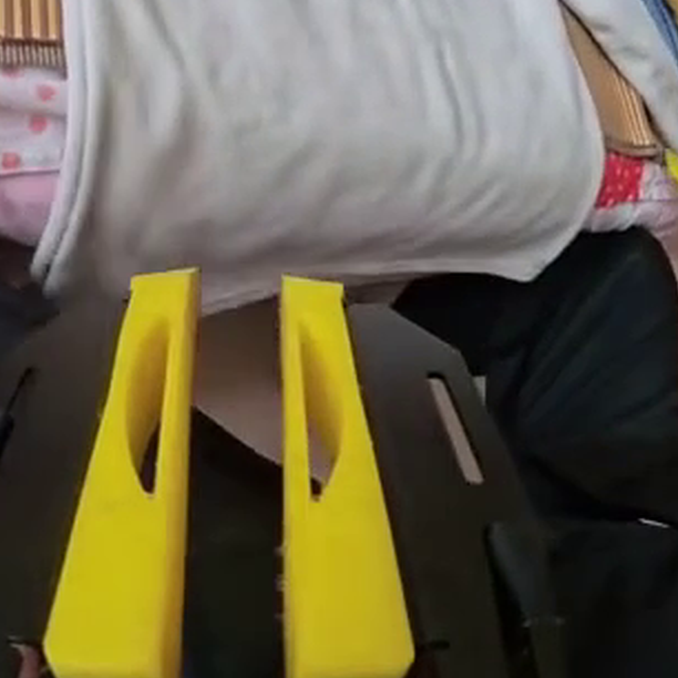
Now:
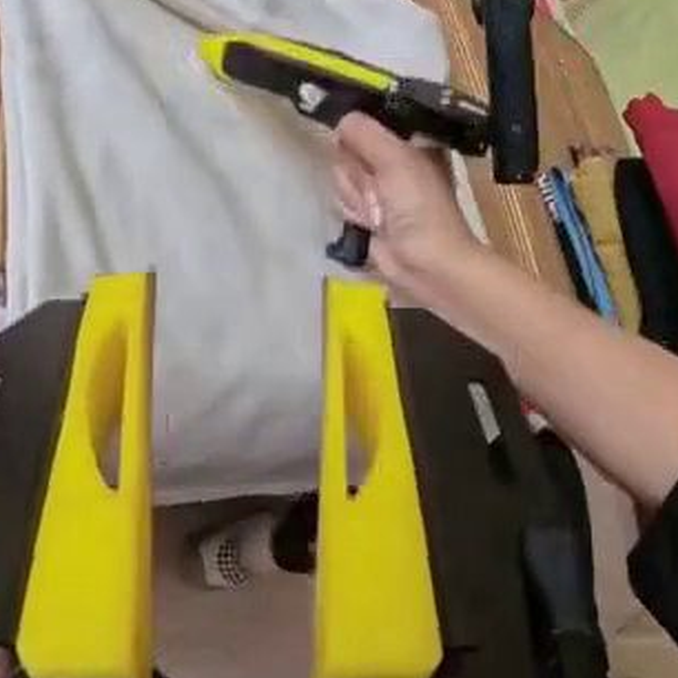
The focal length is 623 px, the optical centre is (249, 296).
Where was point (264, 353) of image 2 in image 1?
[336, 116]
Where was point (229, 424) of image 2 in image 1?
[302, 194]
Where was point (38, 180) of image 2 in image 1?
out of view
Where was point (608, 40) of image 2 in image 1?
out of view
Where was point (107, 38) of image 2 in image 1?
out of view
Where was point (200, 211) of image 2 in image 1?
out of view
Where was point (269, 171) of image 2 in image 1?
out of view
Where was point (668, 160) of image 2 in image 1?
out of view
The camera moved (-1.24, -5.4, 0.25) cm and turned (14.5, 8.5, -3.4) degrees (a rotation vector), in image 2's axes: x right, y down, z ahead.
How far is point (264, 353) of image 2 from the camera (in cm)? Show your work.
Same point in image 1: (336, 116)
Lens distortion: small
Corrected for the turn = (336, 116) rotated by (-14.5, -8.5, 3.4) degrees = (246, 282)
Shift in y = 282 - 353 = -71 px
Pixels from centre = 282 - 296 = -14 px
Depth = (focal length * move down - pixels from centre * move ahead) / shift = (623 * (-5.4) - (-14) * 0.25) / (-71) = (-3364.2 - (-3.5)) / (-71) = -3360.7 / (-71) = 47.3 cm
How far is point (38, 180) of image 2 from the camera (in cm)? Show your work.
Same point in image 1: out of view, so can't triangulate
Estimated depth ~ 36.2 cm
